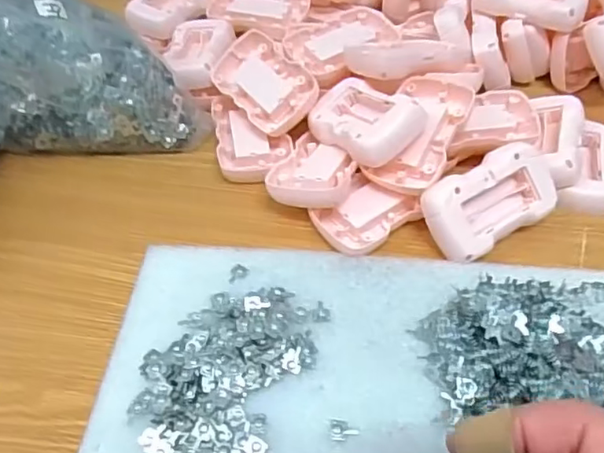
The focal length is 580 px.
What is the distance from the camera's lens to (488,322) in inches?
12.44

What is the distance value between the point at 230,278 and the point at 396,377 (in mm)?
115

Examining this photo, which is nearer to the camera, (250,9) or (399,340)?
(399,340)

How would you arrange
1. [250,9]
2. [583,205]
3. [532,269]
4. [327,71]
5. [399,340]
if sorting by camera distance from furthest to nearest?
[250,9]
[327,71]
[583,205]
[532,269]
[399,340]

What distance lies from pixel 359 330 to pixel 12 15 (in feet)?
1.097

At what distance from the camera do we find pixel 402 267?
36.5cm

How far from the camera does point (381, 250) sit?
37.8 cm

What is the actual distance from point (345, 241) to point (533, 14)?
0.841 feet

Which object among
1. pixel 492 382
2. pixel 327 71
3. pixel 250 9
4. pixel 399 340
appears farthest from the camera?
pixel 250 9

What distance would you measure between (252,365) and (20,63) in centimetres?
29.0

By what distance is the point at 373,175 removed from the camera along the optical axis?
0.397 meters

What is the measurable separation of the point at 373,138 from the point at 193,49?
20.2 centimetres

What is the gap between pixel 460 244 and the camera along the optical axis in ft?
1.185

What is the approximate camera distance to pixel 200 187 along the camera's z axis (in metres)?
0.415

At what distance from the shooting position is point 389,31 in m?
0.472

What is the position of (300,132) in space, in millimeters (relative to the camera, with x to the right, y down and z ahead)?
(-1, -70, 437)

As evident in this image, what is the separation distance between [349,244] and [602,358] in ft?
0.511

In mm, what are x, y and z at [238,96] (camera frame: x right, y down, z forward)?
(-48, -99, 443)

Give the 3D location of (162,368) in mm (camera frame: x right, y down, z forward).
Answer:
(-76, 77, 315)

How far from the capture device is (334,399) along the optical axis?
1.010 ft

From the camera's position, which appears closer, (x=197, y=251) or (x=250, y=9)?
(x=197, y=251)

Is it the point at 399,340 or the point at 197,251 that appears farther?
the point at 197,251

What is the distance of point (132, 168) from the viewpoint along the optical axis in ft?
1.408
